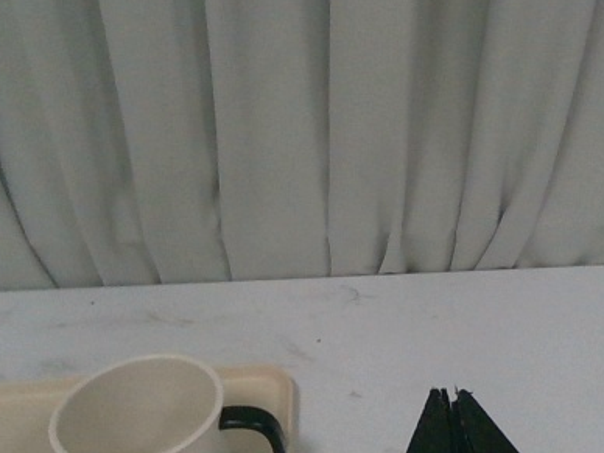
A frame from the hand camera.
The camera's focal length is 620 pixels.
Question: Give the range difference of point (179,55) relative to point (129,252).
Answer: -117 millimeters

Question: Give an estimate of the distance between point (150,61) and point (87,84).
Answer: 58 millimeters

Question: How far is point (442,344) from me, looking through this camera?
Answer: 519 millimeters

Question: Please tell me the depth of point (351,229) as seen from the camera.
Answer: 584 millimeters

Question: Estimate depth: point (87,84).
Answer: 517 millimeters

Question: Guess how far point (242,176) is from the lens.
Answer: 548 millimeters

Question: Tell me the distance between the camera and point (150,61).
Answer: 497 millimeters

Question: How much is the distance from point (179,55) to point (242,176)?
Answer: 111 millimeters

